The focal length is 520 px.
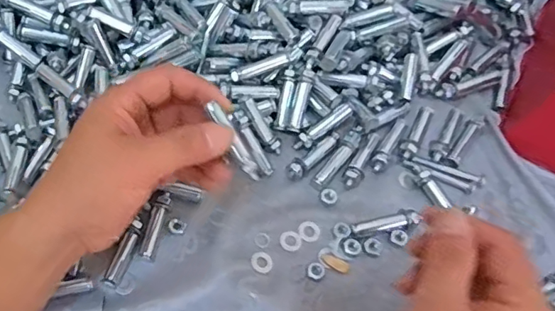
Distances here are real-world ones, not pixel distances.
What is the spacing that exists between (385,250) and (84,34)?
0.975ft

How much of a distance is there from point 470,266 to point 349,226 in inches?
4.96

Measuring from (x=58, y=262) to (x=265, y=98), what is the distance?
0.719 ft

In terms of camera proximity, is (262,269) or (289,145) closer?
(262,269)

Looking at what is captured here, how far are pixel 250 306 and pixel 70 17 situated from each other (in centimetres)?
27.2

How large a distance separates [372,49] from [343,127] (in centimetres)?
7.6

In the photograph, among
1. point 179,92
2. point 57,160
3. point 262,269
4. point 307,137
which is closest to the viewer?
point 57,160

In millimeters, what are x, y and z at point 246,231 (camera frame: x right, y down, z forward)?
(-25, 58, 395)

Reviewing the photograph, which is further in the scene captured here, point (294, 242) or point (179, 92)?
point (294, 242)

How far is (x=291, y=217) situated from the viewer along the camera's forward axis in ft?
1.347

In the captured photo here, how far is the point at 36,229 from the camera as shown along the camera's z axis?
0.271 m

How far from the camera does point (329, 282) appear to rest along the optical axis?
0.393 meters

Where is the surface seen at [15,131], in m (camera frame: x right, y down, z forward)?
(-0.208, -0.020, 0.382)

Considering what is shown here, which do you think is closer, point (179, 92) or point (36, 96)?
point (179, 92)

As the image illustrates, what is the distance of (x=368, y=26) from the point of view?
1.563 ft

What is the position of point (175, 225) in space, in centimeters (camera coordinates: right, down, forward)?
(-7.8, 5.4, 38.4)

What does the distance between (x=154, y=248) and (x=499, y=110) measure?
1.041 ft

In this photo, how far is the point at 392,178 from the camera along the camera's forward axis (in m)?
0.446

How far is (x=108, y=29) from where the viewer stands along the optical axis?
0.423m

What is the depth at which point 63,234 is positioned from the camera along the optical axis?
279 mm

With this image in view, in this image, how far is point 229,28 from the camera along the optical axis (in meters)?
0.454

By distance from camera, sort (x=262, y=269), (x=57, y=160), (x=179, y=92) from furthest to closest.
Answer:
(x=262, y=269), (x=179, y=92), (x=57, y=160)

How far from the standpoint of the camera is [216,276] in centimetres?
37.2
